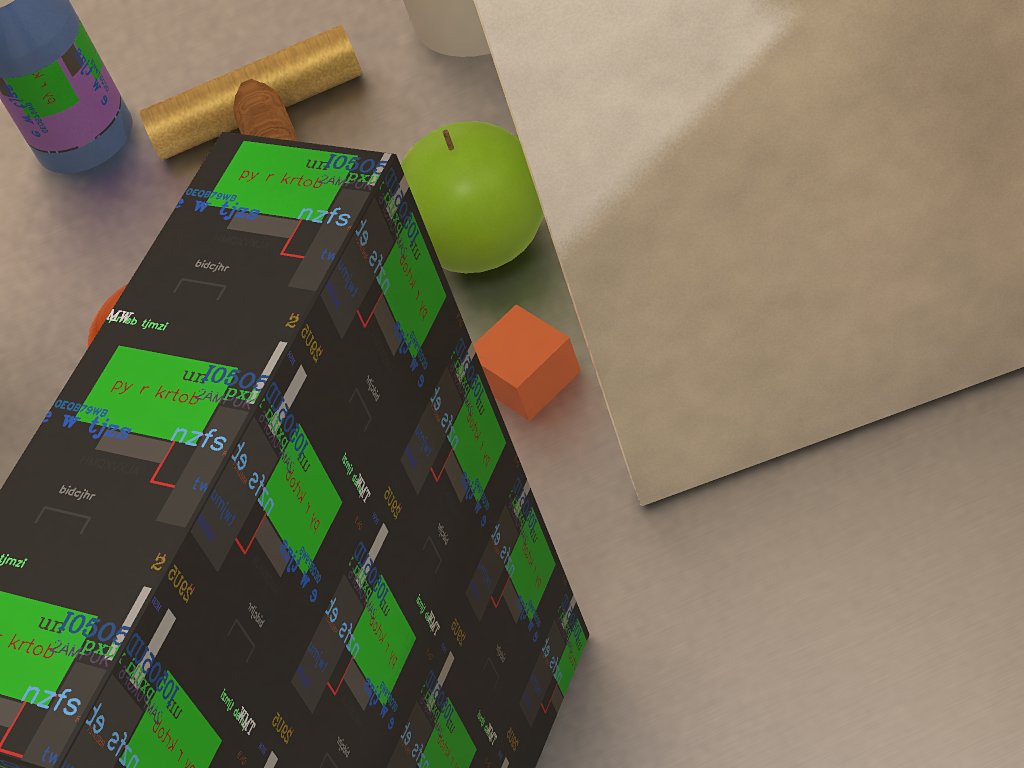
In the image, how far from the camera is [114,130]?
963mm

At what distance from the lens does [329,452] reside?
1.700 feet

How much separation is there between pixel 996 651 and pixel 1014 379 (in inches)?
4.86

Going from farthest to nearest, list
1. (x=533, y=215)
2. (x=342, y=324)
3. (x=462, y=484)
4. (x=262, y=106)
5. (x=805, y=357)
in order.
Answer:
1. (x=262, y=106)
2. (x=533, y=215)
3. (x=805, y=357)
4. (x=462, y=484)
5. (x=342, y=324)

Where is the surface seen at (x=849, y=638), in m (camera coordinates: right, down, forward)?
(0.125, 0.094, 0.702)

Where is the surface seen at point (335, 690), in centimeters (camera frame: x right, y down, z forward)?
(-5.1, 8.8, 54.4)

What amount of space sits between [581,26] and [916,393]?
0.25 m

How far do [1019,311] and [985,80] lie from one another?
0.415ft

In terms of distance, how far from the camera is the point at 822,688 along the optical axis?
69.2 cm

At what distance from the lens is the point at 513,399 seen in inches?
31.29

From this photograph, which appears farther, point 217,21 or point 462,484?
point 217,21

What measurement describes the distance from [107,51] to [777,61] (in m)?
0.53

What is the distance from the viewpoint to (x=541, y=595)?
0.68m

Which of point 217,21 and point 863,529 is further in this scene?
point 217,21

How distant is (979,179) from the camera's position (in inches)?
26.19

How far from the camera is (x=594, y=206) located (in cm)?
62.6

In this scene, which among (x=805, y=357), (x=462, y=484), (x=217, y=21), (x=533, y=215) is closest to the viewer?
(x=462, y=484)

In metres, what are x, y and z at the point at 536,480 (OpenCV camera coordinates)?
(0.010, 0.040, 0.780)

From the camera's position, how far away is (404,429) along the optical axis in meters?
0.56

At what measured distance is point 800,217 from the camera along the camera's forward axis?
2.152 feet

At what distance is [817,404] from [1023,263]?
9.4cm

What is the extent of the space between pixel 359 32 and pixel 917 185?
40.7 cm
